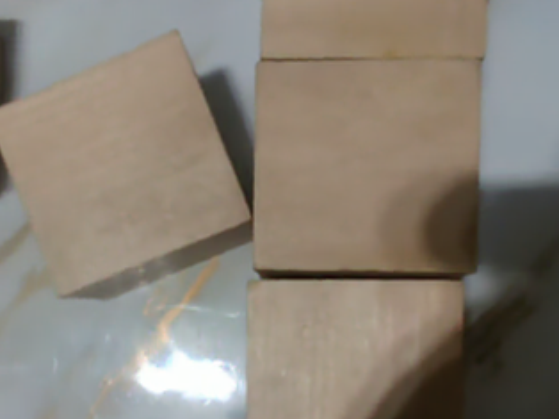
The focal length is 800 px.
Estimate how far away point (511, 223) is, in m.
0.271
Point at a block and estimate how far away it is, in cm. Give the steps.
Pixel: (355, 378)
Edge pixels: (248, 392), (461, 392)
Span in pixels = 461 - 248 = 213 px
Actual span ~ 5.8 cm
Depth = focal length * actual span / span in pixels = 800 * 5.8 / 213 = 21.8 cm
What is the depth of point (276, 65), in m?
0.223
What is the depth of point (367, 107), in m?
0.220
